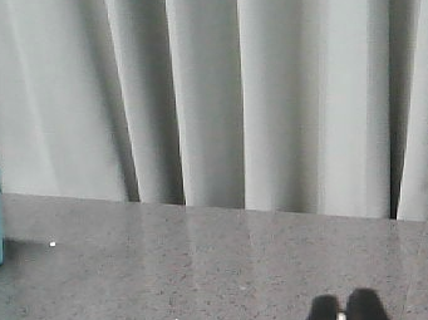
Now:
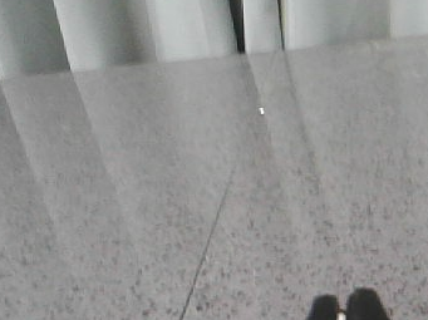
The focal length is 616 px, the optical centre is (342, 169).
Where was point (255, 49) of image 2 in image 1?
[405, 218]
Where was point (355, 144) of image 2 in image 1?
out of view
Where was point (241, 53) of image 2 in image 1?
[392, 219]
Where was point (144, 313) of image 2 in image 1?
out of view
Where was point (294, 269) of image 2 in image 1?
out of view
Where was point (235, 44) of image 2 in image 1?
[388, 213]
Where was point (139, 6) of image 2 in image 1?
[312, 165]
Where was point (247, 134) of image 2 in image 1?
out of view
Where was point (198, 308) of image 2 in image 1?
out of view
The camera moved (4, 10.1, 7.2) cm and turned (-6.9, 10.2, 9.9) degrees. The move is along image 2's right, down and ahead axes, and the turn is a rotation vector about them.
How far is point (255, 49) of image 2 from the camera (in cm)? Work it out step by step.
Match in image 1: (405, 218)
Lens distortion: small
With the camera's turn undone = (405, 218) rotated by (6.9, -10.2, -9.9) degrees = (296, 142)
Shift in y = 142 - 49 = 93 px
Pixels from centre = 142 - 169 = -27 px
Depth = (focal length * move down - pixels from centre * move ahead) / shift = (616 * 10.1 - (-27) * 7.2) / 93 = (6221.6 - (-194.4)) / 93 = 6416 / 93 = 69.0 cm
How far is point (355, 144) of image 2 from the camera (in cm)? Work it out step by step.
Match in image 1: out of view, so can't triangulate
Depth by eye ~ 41.8 cm
